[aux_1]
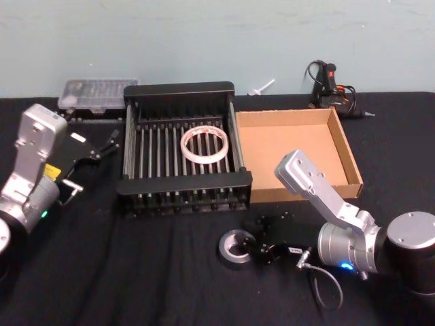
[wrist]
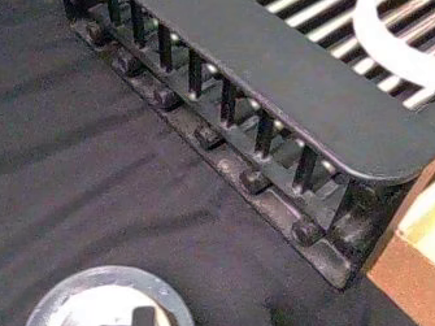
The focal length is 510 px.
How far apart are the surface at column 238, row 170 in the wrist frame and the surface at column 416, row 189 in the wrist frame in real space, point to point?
Around 9 centimeters.
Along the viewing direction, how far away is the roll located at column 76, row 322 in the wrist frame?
Around 19 centimeters.
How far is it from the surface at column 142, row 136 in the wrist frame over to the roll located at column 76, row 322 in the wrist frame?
Around 10 centimeters.
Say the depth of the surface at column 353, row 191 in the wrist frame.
Around 17 centimeters.
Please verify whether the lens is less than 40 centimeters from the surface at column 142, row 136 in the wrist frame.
Yes.
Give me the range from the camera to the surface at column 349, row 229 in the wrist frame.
Around 18 centimeters.
